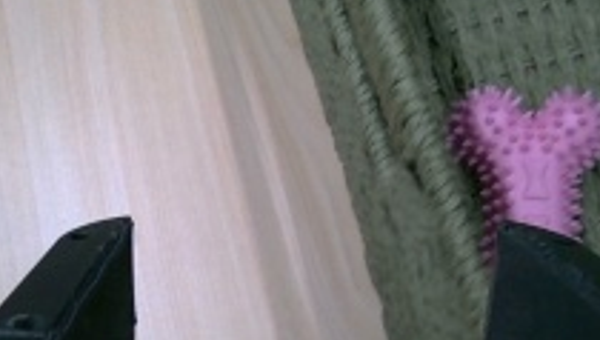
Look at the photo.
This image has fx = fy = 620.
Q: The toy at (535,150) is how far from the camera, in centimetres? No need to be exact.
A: Approx. 23 cm
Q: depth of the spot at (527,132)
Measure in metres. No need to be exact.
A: Approx. 0.23 m
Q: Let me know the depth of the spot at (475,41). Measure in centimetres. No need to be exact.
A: Approx. 28 cm
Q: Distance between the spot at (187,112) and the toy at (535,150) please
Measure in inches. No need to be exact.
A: Approx. 6 in
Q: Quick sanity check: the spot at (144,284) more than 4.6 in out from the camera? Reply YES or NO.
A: YES
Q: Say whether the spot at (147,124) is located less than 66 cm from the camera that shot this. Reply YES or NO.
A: YES
